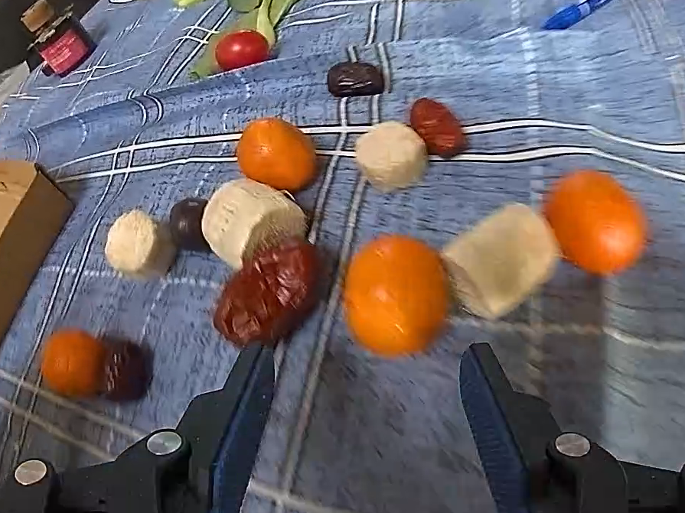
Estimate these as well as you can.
- the dark red date at x=271, y=294 grip opening: 2.8 cm.
- the dark red date at x=271, y=294 distance from viewpoint: 15.3 cm.
- the dark red date at x=271, y=294 estimated length: 4.3 cm.
